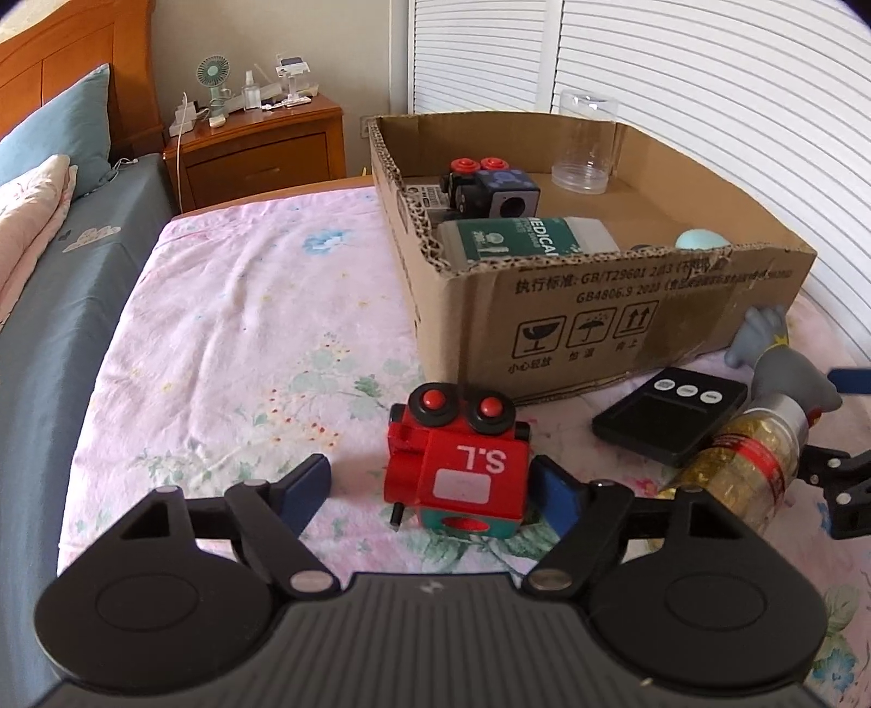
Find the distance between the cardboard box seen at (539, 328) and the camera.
14.4 cm
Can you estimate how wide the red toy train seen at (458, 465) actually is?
4.7 cm
